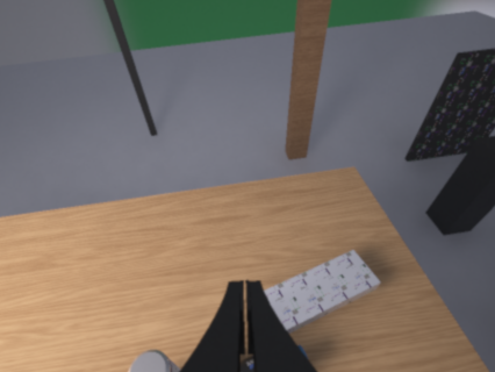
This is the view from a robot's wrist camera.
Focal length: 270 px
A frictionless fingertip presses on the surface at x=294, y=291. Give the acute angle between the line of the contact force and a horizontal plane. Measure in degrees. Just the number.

90

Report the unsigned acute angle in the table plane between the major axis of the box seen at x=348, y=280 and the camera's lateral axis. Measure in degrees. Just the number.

25

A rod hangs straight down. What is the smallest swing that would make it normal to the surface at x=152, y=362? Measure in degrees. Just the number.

0

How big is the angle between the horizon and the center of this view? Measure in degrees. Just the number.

46

